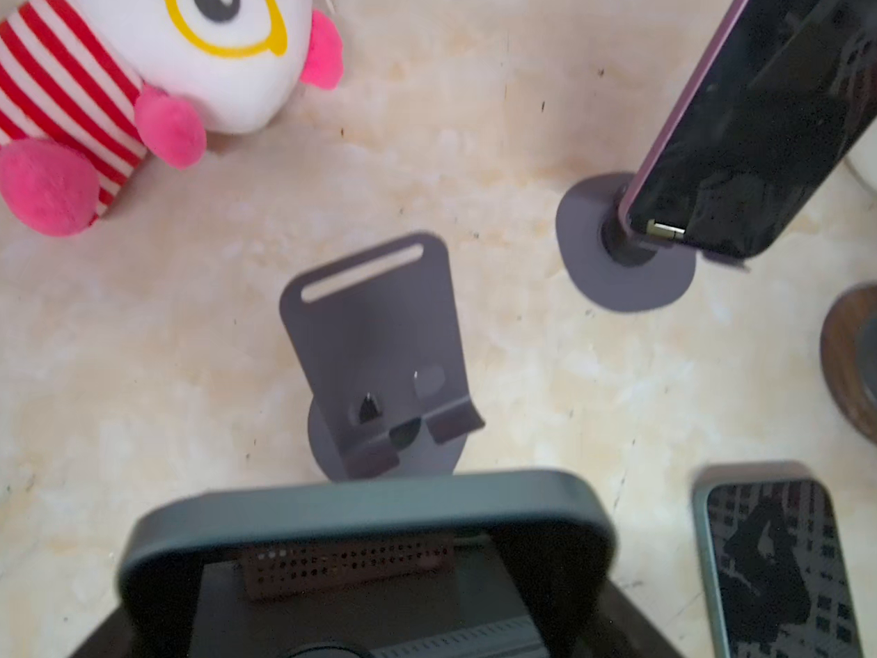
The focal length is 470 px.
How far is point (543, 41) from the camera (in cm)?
31.0
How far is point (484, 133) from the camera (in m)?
0.29
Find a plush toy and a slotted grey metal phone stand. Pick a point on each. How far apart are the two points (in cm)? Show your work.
Plush toy: pixel (163, 38), depth ~ 21.5 cm
Slotted grey metal phone stand: pixel (376, 340), depth ~ 16.4 cm
Gap in the image plane ~ 16.0 cm
Depth gap = 21.5 - 16.4 = 5.1 cm
Total distance = sqrt(gap in the image plane**2 + depth gap**2) = sqrt(16.0**2 + 5.1**2) = 16.8 cm
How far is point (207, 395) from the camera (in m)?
0.25
